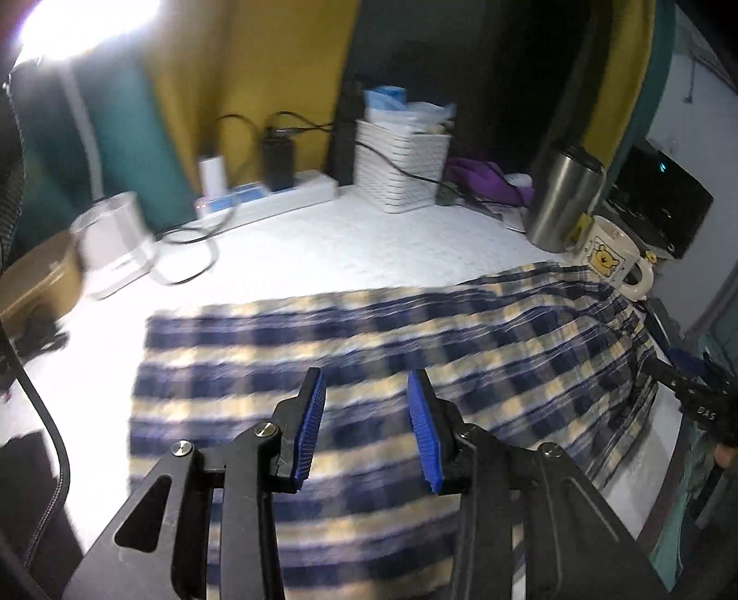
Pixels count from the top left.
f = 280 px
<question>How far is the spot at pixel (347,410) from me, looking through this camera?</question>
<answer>16.4 cm</answer>
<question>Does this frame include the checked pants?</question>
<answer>yep</answer>
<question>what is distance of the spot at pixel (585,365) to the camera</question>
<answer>18.8 cm</answer>
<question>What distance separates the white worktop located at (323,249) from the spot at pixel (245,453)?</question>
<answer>24.9 cm</answer>
